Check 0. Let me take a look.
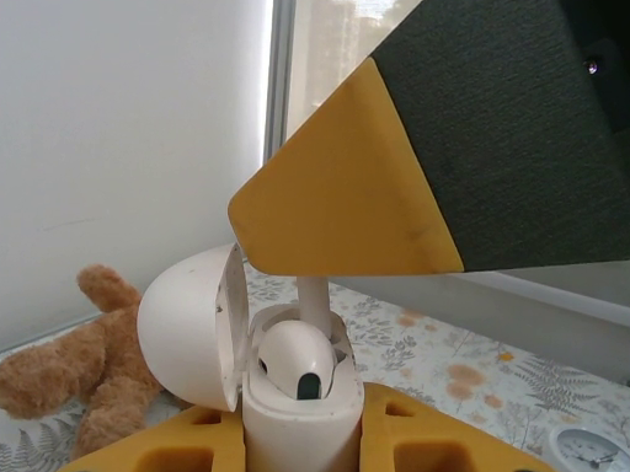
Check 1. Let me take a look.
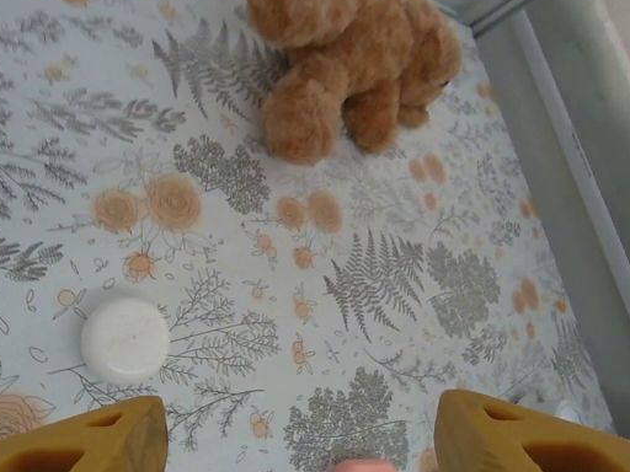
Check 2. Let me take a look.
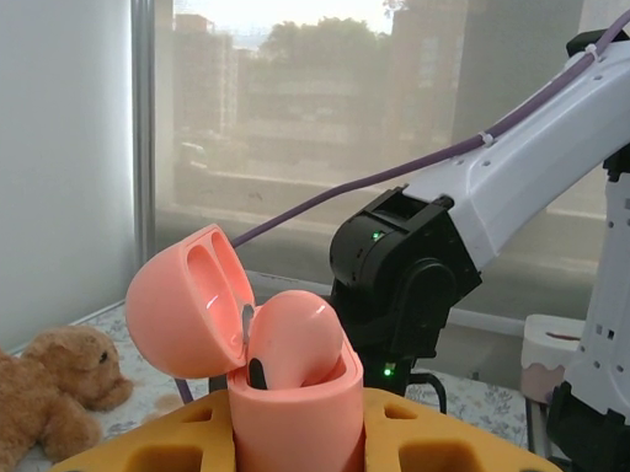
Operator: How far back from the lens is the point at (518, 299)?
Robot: approximately 80.6 cm
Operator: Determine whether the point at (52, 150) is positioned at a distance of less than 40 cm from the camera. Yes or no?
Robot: no
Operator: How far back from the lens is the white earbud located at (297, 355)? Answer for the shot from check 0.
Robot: approximately 7.8 cm
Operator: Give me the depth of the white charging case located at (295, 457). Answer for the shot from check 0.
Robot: approximately 7.2 cm
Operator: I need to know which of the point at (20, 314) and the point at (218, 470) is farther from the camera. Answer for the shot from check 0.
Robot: the point at (20, 314)
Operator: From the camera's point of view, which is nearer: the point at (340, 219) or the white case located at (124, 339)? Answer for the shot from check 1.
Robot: the white case located at (124, 339)
